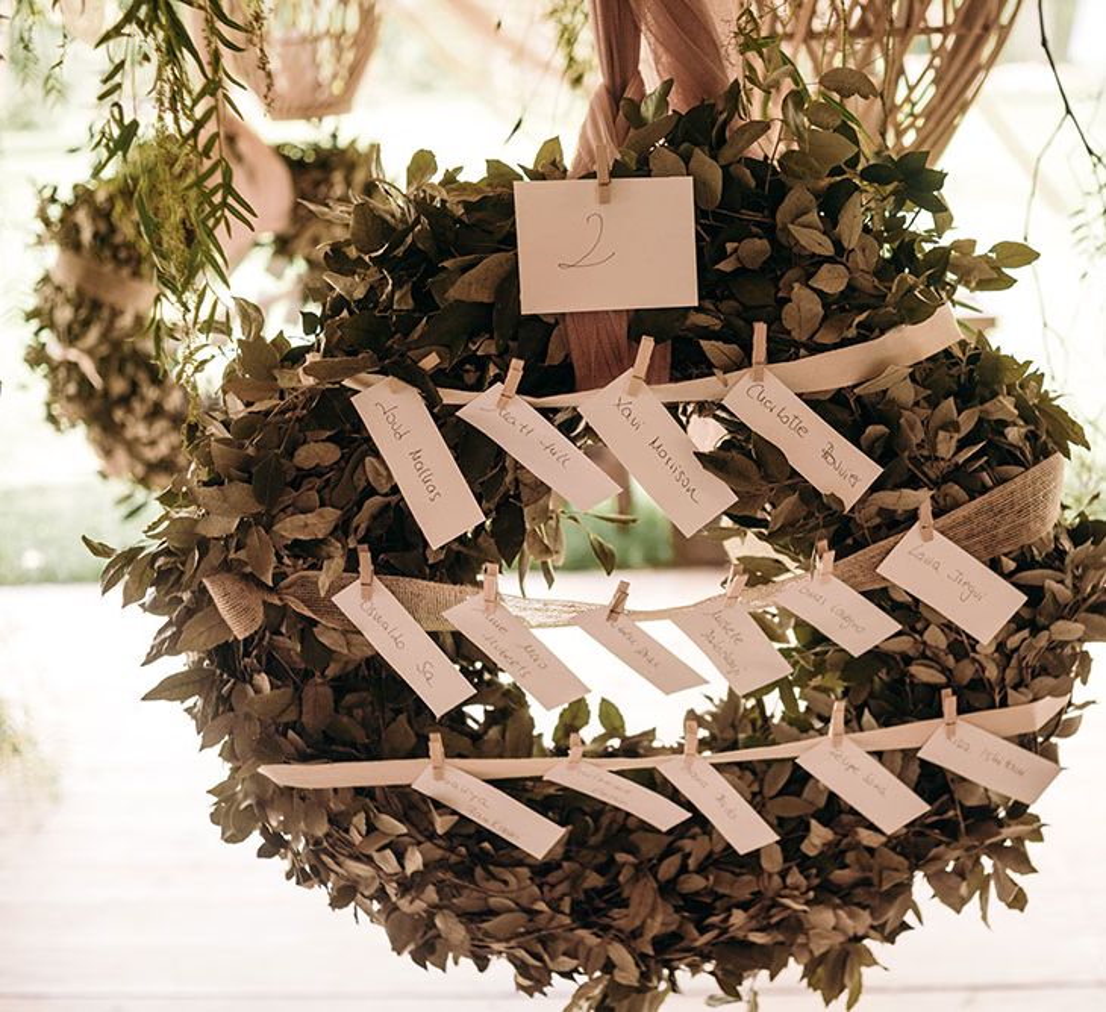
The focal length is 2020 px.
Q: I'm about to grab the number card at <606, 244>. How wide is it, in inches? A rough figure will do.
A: 6 in
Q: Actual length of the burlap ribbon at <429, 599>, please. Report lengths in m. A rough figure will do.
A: 0.75 m
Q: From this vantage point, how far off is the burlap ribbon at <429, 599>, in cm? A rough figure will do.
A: 183 cm
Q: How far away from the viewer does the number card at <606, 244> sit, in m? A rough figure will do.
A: 1.76 m
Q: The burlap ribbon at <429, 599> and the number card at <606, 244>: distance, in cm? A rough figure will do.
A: 36 cm
